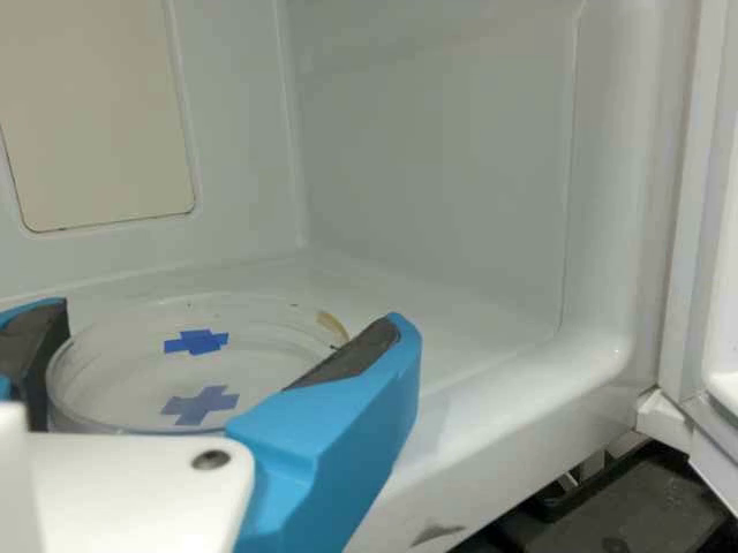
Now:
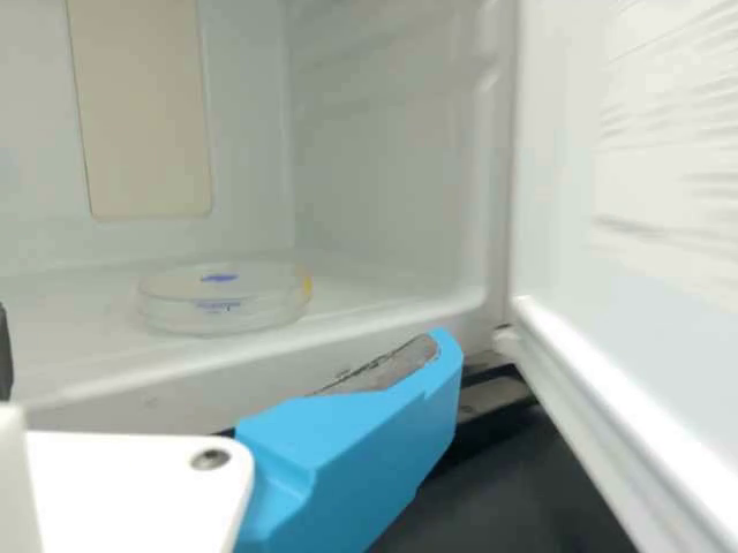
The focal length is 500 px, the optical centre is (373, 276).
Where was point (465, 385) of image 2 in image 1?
[599, 493]
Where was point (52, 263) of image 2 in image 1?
out of view
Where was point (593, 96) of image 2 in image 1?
out of view
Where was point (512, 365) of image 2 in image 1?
[659, 447]
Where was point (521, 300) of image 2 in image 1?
[734, 381]
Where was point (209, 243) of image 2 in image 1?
[192, 253]
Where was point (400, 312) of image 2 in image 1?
[502, 395]
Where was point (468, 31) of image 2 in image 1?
out of view
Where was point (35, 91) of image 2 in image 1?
out of view
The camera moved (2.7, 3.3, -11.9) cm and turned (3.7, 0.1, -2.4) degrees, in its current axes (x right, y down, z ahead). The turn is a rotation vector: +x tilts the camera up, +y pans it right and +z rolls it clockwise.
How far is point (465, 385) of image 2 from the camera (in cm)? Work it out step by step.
Same point in image 1: (599, 493)
Lens distortion: small
With the camera's turn undone = (599, 493) rotated by (-3.7, -0.1, 2.4) degrees = (595, 542)
Parallax in y = 542 - 385 = 157 px
Pixels from centre = 542 - 276 = 266 px
Depth = (focal length * move down - pixels from centre * move ahead) / parallax = (500 * 3.3 - 266 * (-11.9)) / 157 = (1650 - (-3165.4)) / 157 = 4815.4 / 157 = 30.7 cm
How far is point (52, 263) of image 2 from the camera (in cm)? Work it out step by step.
Same point in image 1: out of view, so can't triangulate
Depth by eye ≈ 42.7 cm
